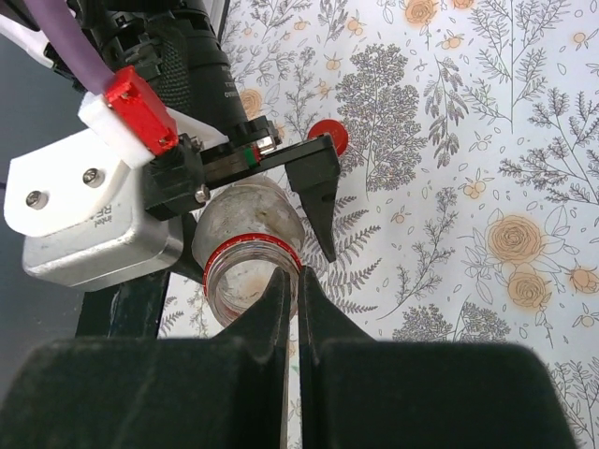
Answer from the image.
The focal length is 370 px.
### Can you measure pixel column 504, row 65 to the loose red cap at column 341, row 136?
A) 0.402 m
B) 0.097 m
C) 0.250 m
D) 0.156 m
D

### Can you measure the bottle at column 245, row 225 to pixel column 218, row 219? Use m.
0.018 m.

### Can you measure pixel column 365, row 262 to pixel column 277, row 208?
A) 0.352 m
B) 0.083 m
C) 0.171 m
C

### Can you measure pixel column 392, row 162 to pixel column 153, row 312?
A) 0.211 m
B) 0.309 m
C) 0.453 m
B

### What depth does the camera see the loose red cap at column 341, row 136 at?
A) 0.209 m
B) 0.356 m
B

### From the camera's point of view, is pixel column 153, row 312 or the bottle at column 245, row 225 farther away?
A) pixel column 153, row 312
B) the bottle at column 245, row 225
A

